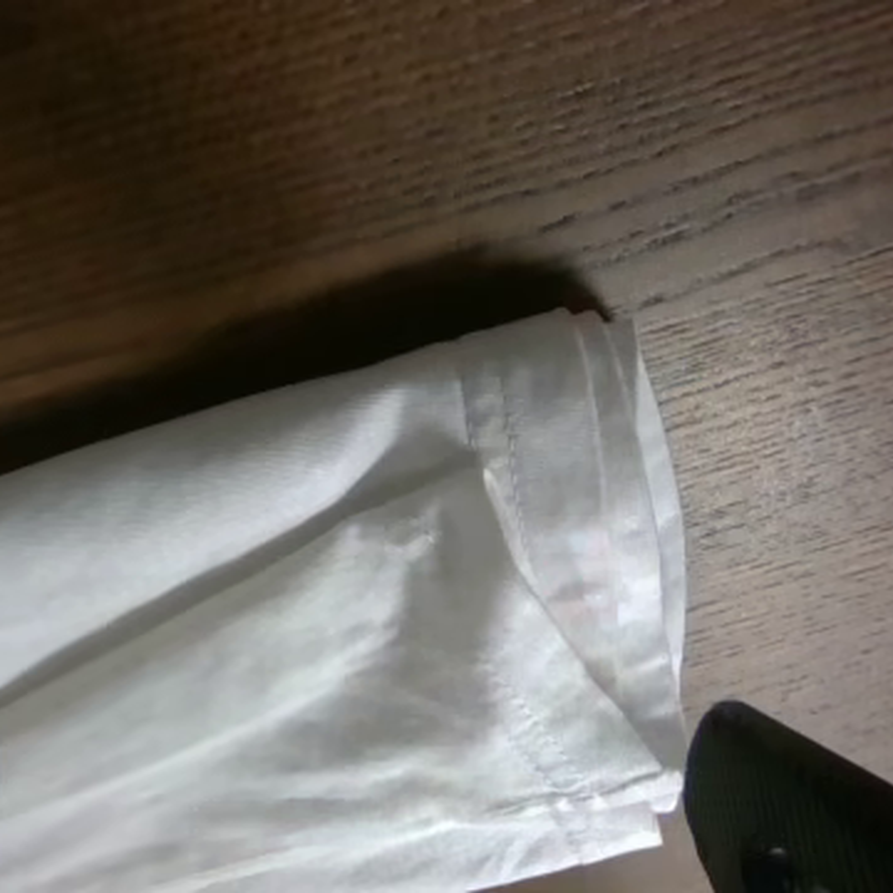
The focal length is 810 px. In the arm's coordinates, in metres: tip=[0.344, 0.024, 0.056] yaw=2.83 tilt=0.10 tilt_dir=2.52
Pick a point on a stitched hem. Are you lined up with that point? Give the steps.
Stitched hem: pixel (581, 571)
Going straight down, the gripper lands at: (310, 520)
Offset right in the picture ≈ 0.045 m
Offset up in the picture ≈ -0.006 m
Picture right, in the arm's axes = (cos(yaw), sin(yaw)) = (cos(2.83), sin(2.83)) = (-0.952, 0.307)
Picture up, in the arm's axes = (-sin(yaw), cos(yaw)) = (-0.307, -0.952)
Move = offset right * picture right + offset up * picture up = 0.045 * (-0.952, 0.307) + (-0.006) * (-0.307, -0.952) = (-0.041, 0.020) m
New position = tip + move = (0.344, 0.024) + (-0.041, 0.020) = (0.303, 0.044) m
Distance to move = sqrt((-0.041)^2 + 0.020^2) = 0.046 m
Lined up (within 0.02 m)? 0.046 >= 0.02, so no
